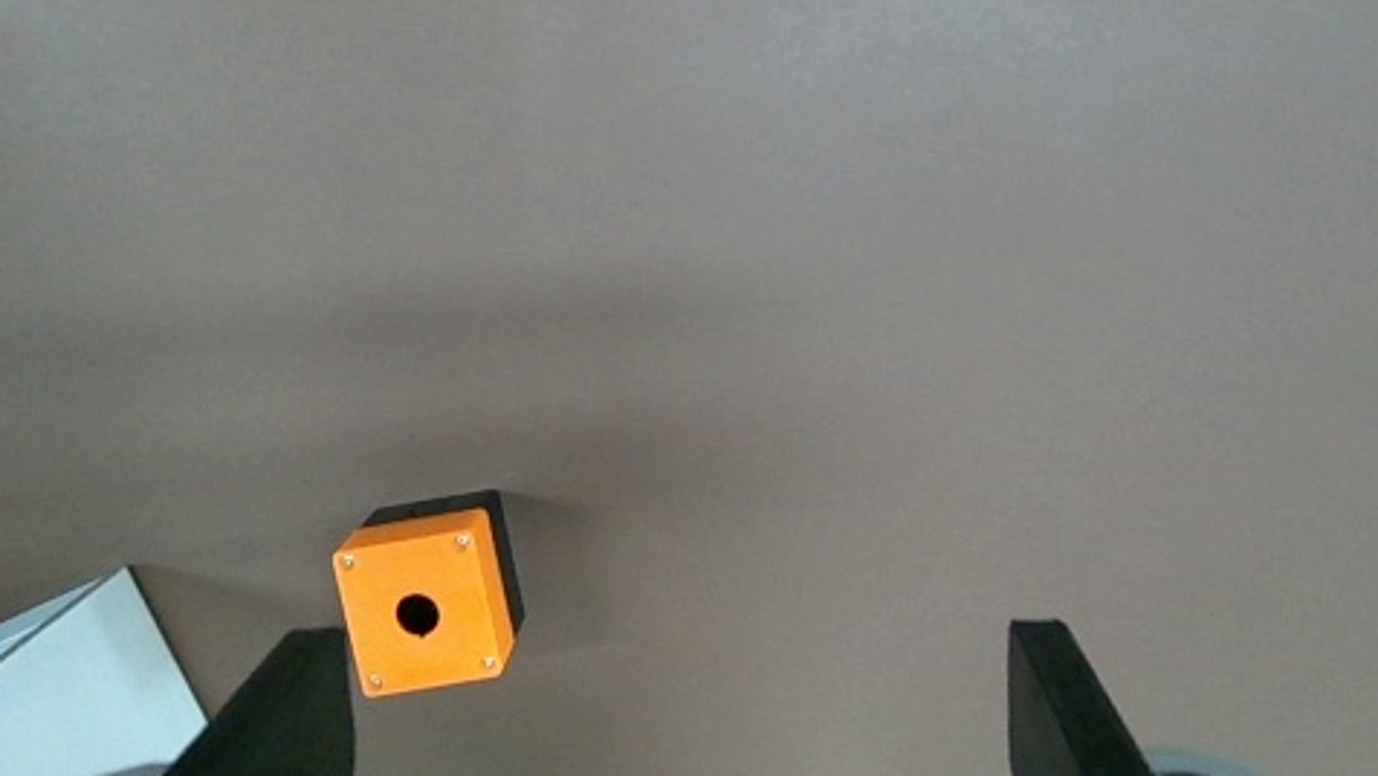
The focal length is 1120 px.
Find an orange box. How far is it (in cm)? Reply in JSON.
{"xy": [429, 589], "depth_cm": 55.4}
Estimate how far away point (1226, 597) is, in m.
0.621
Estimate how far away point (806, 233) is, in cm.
59.7
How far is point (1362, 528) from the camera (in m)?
0.616
